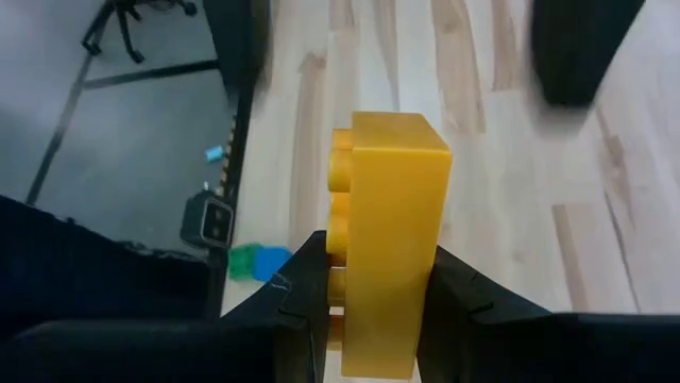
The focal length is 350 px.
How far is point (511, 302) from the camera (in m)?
0.06
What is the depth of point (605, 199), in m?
0.30
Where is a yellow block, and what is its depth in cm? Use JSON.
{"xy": [393, 173], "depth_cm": 6.5}
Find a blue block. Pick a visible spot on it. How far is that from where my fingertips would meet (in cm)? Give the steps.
Where the fingertips would meet: pixel (372, 249), depth ≈ 10.9 cm
Blue block: pixel (272, 255), depth ≈ 32.7 cm
Forward = object depth − fingertip depth = 32.7 − 10.9 = 21.8 cm
Right of the fingertips ≈ -7.3 cm
Down from the fingertips ≈ 4.3 cm
Distance = √(forward² + right² + down²) = √(21.8² + (-7.3)² + 4.3²) = 23.4 cm
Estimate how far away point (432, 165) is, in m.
0.06
